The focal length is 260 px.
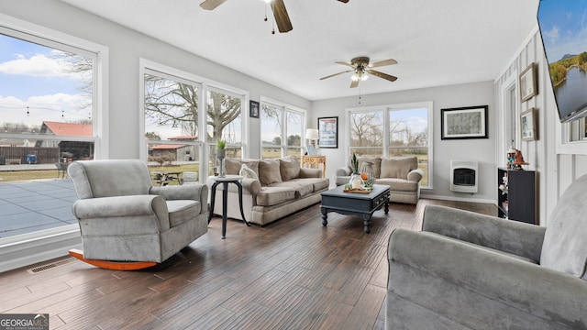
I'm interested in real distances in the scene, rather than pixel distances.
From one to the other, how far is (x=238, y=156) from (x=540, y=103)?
4.42 metres

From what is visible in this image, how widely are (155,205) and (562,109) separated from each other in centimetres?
301

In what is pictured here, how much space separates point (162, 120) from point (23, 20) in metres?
1.60

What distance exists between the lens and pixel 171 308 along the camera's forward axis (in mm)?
1669

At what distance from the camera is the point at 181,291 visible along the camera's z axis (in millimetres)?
1880

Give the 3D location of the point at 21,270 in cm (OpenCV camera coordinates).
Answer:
(-235, 91, 221)

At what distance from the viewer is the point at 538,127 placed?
2.99 metres

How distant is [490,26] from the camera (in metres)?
3.00

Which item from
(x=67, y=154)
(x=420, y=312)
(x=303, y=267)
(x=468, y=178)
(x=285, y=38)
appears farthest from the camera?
(x=468, y=178)

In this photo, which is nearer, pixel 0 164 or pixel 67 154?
pixel 0 164

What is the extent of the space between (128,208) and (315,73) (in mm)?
3854

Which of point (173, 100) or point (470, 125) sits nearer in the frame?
point (173, 100)

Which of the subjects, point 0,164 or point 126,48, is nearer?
point 0,164

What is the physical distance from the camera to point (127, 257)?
2.17 m

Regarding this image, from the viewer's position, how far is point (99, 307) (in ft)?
5.49

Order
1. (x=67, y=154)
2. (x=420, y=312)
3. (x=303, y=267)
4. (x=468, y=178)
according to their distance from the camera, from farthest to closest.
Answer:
(x=468, y=178) → (x=67, y=154) → (x=303, y=267) → (x=420, y=312)

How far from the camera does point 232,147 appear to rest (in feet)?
15.8

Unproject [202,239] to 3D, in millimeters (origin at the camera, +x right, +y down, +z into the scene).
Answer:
(-1059, 867, 2975)

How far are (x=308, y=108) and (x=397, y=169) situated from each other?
2.94m

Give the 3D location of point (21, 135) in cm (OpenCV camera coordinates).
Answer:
(-257, -28, 242)

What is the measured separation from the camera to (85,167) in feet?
7.76

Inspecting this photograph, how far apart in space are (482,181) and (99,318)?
6357 mm

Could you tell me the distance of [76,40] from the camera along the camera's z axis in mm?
2658
